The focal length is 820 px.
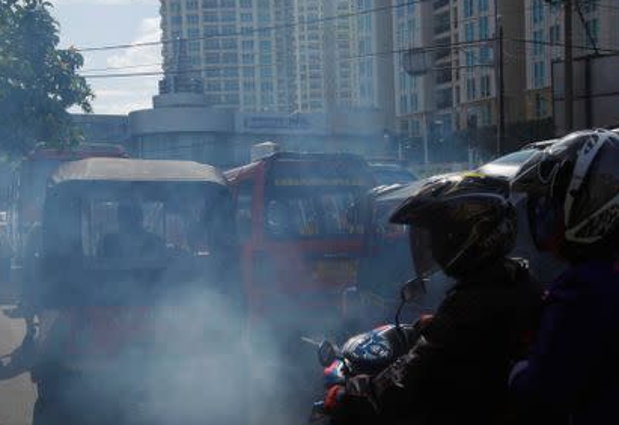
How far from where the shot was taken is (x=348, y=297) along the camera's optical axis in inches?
264

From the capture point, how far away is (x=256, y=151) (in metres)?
17.7

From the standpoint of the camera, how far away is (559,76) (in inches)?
1252

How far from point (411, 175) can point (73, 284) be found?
317 inches

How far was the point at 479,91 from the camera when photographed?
74008mm

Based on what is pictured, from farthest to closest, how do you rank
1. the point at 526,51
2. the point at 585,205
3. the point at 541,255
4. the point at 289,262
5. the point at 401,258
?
the point at 526,51
the point at 289,262
the point at 401,258
the point at 541,255
the point at 585,205

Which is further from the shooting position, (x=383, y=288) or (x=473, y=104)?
(x=473, y=104)

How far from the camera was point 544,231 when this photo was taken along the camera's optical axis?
2.40 meters

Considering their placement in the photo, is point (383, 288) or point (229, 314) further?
point (383, 288)

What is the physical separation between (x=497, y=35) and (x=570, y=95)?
9.85 meters

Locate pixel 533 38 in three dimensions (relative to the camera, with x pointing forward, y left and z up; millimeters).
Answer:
(66942, -18429, 14223)

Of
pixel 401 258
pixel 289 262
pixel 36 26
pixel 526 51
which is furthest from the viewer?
pixel 526 51

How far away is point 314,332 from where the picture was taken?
854 cm

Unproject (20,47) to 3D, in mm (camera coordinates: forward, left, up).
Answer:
(11237, 3767, 2145)

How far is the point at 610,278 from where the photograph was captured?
6.82 feet

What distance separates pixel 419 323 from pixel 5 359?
8.88 m

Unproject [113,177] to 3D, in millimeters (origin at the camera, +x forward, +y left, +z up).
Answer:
(5837, 1347, 239)

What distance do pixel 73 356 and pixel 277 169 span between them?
3825mm

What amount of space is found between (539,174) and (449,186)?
15.3 inches

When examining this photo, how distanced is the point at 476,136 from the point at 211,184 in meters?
54.2

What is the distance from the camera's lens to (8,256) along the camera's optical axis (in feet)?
60.5

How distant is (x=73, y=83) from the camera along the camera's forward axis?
38.8 feet

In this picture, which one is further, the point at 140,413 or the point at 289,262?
the point at 289,262
